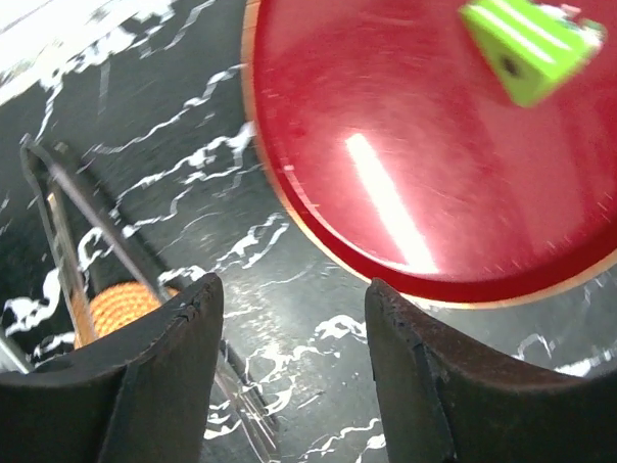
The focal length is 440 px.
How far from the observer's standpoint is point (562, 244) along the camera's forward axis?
317 millimetres

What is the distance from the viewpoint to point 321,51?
280 mm

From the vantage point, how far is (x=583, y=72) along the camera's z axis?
0.29 metres

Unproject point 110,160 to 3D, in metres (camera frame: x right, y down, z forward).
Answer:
(-0.131, -0.047, 0.288)

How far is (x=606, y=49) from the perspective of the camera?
29.1cm

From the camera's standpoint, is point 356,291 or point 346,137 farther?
point 356,291

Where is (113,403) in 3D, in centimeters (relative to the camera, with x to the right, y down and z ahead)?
(-2.7, 2.4, 6.0)

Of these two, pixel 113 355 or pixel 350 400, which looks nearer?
pixel 113 355

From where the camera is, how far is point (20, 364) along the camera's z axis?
0.32m

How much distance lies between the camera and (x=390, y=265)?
311 millimetres

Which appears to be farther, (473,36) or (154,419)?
(473,36)

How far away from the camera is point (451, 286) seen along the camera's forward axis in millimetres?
312

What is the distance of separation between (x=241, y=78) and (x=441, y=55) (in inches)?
5.11

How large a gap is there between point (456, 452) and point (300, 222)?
0.726 feet

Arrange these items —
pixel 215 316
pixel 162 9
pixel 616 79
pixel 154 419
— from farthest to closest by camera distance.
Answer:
pixel 616 79, pixel 162 9, pixel 215 316, pixel 154 419

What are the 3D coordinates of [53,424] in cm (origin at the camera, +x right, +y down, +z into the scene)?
(-2.9, 2.2, 4.8)

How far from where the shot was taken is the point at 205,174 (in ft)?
0.97

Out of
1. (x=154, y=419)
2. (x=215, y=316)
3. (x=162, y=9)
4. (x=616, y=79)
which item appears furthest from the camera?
(x=616, y=79)

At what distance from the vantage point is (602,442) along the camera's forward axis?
0.04m

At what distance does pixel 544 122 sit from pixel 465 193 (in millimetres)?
71

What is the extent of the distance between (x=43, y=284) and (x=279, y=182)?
18.3 cm

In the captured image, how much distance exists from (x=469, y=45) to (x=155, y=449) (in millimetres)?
293

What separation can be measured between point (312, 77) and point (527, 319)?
0.779 ft
